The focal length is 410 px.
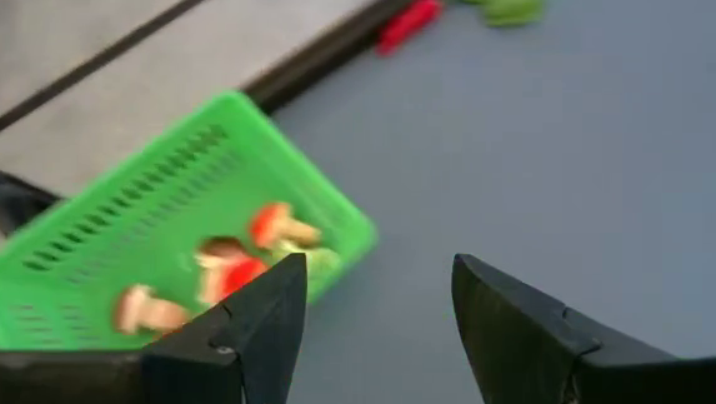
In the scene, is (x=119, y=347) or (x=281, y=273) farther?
(x=119, y=347)

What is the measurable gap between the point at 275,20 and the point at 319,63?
3.843 ft

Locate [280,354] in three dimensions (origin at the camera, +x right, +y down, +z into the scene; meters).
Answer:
(-0.015, 0.029, 0.076)

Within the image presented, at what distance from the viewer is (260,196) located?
0.248 m

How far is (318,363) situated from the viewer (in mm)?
217

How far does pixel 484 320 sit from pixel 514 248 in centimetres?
15.5

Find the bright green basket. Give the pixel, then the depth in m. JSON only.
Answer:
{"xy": [130, 248], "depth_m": 0.230}

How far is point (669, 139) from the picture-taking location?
0.244 m

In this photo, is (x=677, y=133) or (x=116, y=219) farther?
(x=677, y=133)

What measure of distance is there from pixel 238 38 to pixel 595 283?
132.3 cm

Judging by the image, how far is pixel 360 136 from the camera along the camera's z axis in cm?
26.4

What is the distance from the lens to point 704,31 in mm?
268

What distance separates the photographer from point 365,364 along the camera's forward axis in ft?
0.704

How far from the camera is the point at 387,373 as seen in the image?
212 millimetres

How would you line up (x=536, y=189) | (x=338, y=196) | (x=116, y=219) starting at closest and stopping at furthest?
(x=338, y=196) → (x=116, y=219) → (x=536, y=189)

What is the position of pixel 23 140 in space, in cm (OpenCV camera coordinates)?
(-106.4, -19.4, 123.9)

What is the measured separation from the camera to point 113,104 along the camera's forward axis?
1249 mm

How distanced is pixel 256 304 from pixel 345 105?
0.715 ft
